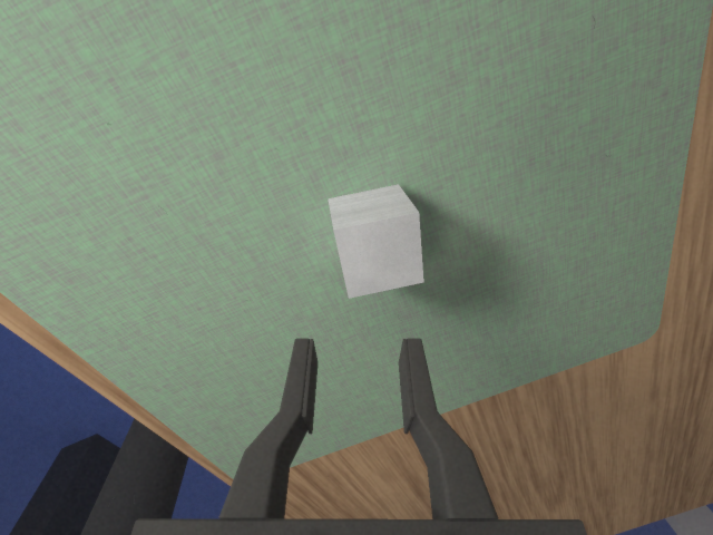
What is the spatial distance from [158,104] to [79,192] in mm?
64

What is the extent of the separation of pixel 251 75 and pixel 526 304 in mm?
235

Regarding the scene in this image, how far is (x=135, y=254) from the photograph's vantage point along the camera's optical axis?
19.7cm

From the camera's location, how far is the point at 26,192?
172 mm

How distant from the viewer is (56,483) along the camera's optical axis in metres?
1.255

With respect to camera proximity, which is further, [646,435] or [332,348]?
[646,435]

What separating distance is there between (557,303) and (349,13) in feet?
0.781

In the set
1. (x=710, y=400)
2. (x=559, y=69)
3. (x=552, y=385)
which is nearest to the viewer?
(x=559, y=69)

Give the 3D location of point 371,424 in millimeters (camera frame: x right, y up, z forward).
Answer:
(14, -142, 312)

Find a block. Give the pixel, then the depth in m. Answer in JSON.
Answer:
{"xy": [378, 240], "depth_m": 0.166}

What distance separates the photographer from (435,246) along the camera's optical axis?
0.222 meters

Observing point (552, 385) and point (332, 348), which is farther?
point (552, 385)

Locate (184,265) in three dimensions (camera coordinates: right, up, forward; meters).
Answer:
(-0.103, 0.001, 0.205)

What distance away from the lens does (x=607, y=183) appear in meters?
0.214

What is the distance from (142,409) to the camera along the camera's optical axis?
26.4 cm

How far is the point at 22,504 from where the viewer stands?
5.152ft

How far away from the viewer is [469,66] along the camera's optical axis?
169mm

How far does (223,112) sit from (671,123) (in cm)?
24.8
